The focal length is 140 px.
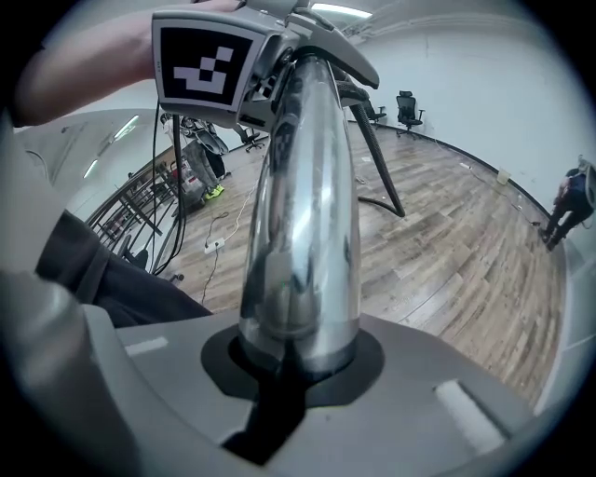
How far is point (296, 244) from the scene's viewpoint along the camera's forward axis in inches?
2.60

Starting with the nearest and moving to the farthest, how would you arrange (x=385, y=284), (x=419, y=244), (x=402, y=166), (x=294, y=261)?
(x=294, y=261) → (x=385, y=284) → (x=419, y=244) → (x=402, y=166)

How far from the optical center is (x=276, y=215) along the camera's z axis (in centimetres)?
6.8

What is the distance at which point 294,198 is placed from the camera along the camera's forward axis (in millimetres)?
67

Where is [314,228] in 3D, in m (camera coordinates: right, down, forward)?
(0.008, -0.003, 0.066)

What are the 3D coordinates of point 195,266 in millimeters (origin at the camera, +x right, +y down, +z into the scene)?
(-988, 311, 1175)

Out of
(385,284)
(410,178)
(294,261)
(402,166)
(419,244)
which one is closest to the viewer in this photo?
(294,261)

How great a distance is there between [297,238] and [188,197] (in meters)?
3.01

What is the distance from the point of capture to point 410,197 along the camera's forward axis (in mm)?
1186

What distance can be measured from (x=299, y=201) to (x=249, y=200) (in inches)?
72.77

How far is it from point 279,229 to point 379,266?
3.152 ft

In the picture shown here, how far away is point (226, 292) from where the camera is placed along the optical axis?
3.102 ft

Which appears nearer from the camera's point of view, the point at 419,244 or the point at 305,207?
the point at 305,207

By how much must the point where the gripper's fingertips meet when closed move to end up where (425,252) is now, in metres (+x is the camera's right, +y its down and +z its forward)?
(0.909, 0.070, 0.696)

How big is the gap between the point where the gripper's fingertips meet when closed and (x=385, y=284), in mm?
873

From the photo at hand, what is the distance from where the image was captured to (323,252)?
66 mm

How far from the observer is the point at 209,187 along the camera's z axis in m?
2.08

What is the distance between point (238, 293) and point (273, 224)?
1034 mm

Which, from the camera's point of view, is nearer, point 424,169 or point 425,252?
point 425,252

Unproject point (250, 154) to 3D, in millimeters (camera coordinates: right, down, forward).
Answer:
(-1327, -2287, 3607)

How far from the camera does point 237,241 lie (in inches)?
50.30

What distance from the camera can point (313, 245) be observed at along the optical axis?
66 mm

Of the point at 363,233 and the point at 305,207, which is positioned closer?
the point at 305,207

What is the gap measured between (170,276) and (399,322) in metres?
1.94

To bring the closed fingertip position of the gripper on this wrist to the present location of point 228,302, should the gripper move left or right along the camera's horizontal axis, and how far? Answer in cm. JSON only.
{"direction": "left", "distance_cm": 47.9}

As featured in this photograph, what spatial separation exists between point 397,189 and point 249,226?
161.1 centimetres

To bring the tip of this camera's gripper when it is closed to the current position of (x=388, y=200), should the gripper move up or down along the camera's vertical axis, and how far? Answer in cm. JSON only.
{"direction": "up", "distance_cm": 38.1}
